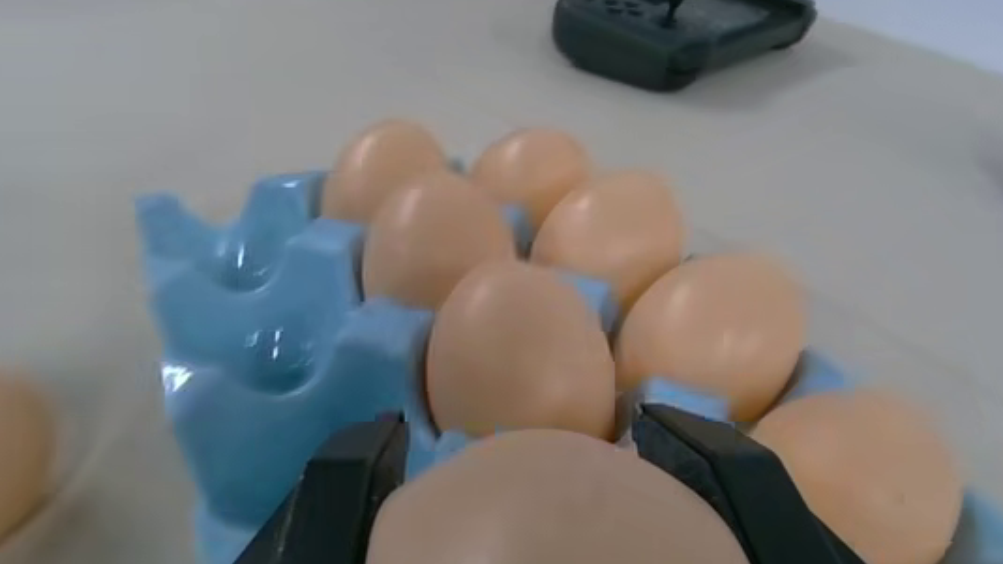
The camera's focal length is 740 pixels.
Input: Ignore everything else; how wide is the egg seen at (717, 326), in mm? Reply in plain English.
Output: The real width of the egg seen at (717, 326) is roughly 38 mm.
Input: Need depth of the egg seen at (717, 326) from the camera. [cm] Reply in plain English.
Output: In camera coordinates, the egg seen at (717, 326) has a depth of 16 cm.
